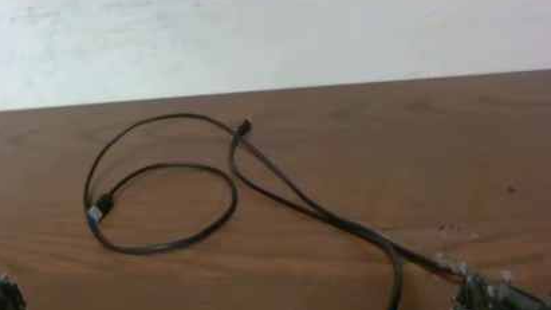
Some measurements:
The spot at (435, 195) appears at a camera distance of 38.7 cm.
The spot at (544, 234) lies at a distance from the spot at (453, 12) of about 30.5 cm.
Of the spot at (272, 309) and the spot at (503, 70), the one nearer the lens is the spot at (272, 309).
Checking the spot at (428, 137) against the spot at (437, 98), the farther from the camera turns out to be the spot at (437, 98).
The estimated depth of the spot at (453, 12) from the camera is 54.2 cm.
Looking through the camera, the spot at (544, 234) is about 33.8 cm away.
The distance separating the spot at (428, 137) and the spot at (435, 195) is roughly 9.9 cm.
